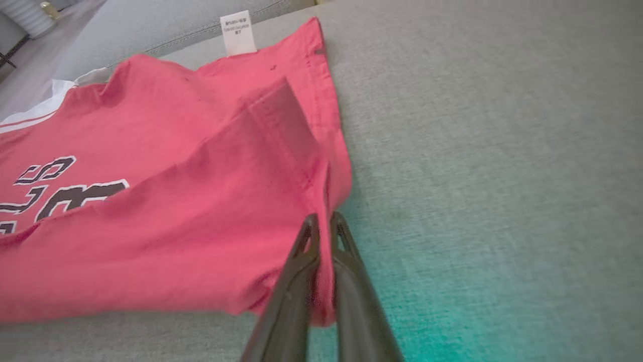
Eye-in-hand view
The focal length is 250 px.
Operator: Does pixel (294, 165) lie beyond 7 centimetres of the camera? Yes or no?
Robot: yes
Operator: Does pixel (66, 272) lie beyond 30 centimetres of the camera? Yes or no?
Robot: no
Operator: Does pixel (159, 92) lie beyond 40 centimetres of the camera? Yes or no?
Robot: no
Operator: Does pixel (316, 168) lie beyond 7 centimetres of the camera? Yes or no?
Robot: yes
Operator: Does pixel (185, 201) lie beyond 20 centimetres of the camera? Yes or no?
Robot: no
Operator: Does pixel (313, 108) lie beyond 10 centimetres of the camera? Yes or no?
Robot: yes
